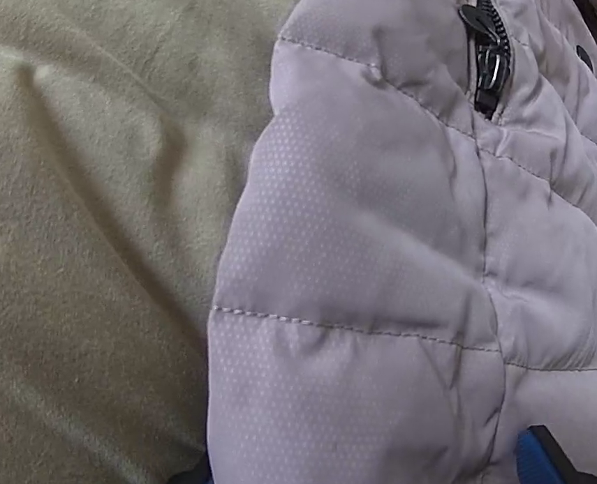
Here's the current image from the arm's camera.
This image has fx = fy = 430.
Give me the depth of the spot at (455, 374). The spot at (455, 374) sits about 0.105 meters away.
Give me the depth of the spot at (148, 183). The spot at (148, 183) sits about 0.110 meters away.
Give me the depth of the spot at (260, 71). The spot at (260, 71) sits about 0.132 meters away.
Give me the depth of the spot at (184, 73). The spot at (184, 73) sits about 0.119 meters away.
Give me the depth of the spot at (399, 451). The spot at (399, 451) sits about 0.089 meters away.
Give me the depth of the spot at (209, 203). The spot at (209, 203) sits about 0.117 meters away.
